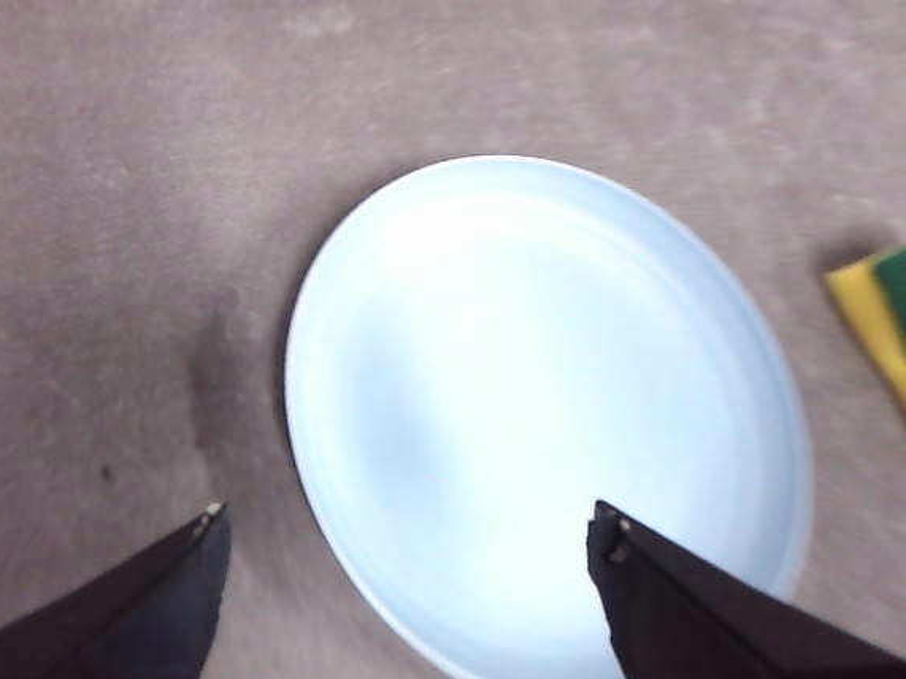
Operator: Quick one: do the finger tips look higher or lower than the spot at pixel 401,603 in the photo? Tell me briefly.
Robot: In the photo, the finger tips appear higher than the spot at pixel 401,603.
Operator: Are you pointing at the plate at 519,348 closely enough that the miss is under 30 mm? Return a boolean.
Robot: False
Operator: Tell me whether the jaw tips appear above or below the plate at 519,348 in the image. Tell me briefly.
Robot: In the image, the jaw tips are below the plate at 519,348.
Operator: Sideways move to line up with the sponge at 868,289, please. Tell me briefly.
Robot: From here, 217 mm right.
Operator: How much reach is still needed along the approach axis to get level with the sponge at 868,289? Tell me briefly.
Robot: The sponge at 868,289 is 223 mm ahead.
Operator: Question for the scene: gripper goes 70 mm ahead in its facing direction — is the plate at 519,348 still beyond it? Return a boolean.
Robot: True
